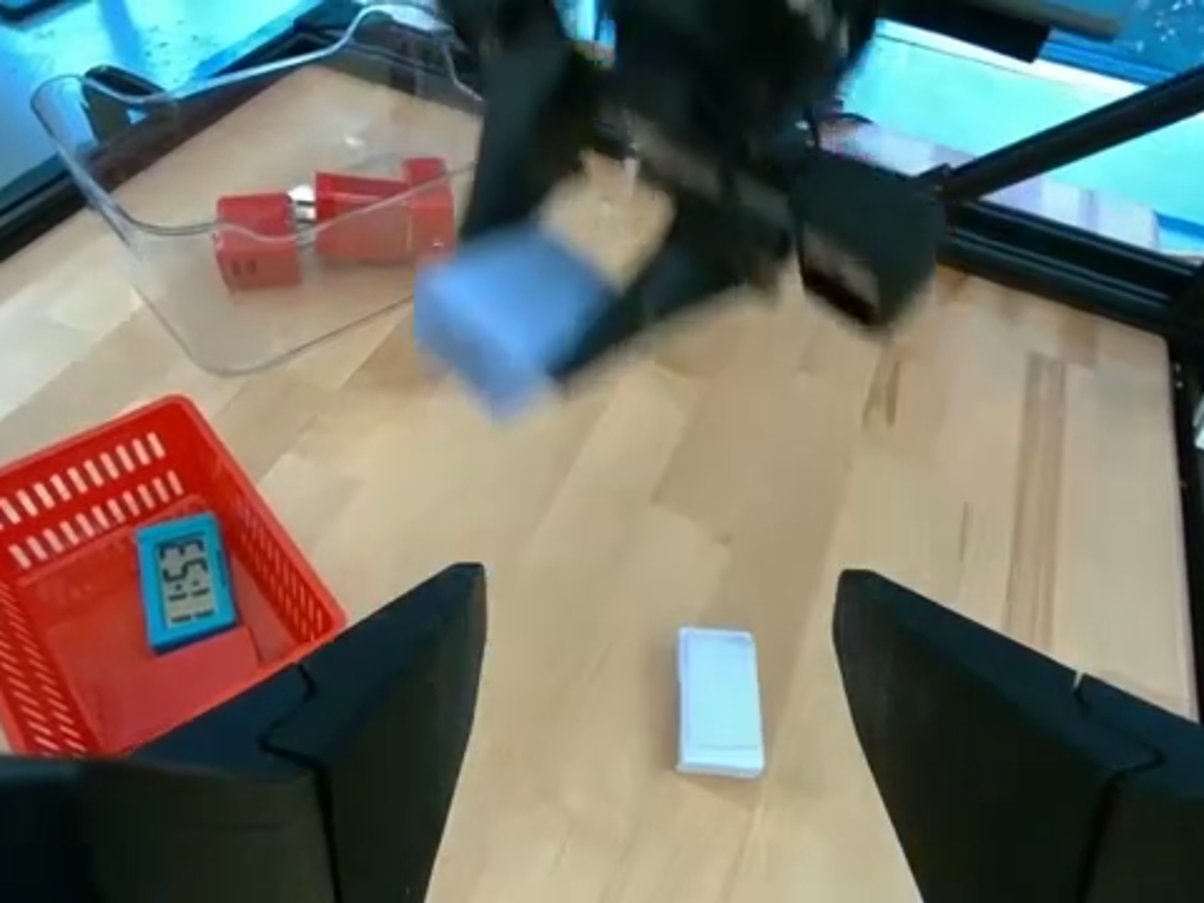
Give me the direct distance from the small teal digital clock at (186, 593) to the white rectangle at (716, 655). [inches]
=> 9.3
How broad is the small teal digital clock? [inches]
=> 1.4
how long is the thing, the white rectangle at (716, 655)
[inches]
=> 2.5
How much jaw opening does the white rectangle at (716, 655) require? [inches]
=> 1.4
